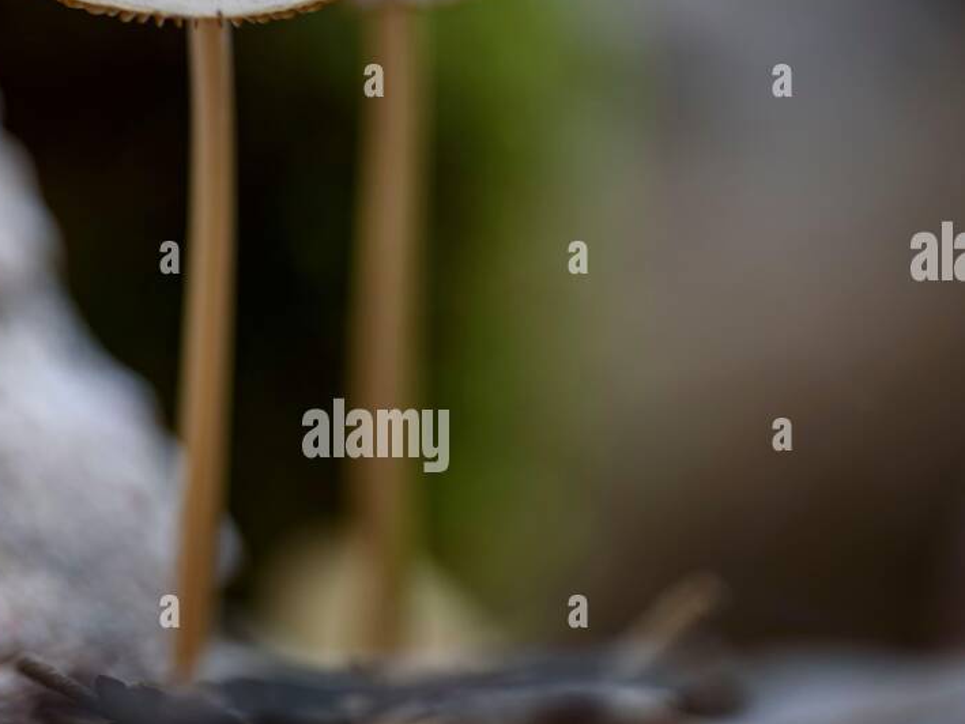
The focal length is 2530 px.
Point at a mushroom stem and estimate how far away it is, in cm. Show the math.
Position in the image: (203, 331)
Edges: (187, 678), (215, 25)
Size in the image = √((215 − 187)² + (678 − 25)²) = 654 px
Real size ≈ 4.7 cm
Depth = focal length × real size ÷ size in the image = 2530 × 4.7 ÷ 654 = 18.2 cm
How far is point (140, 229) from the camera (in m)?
0.265
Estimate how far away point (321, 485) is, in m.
0.284
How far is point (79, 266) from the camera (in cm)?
26.7
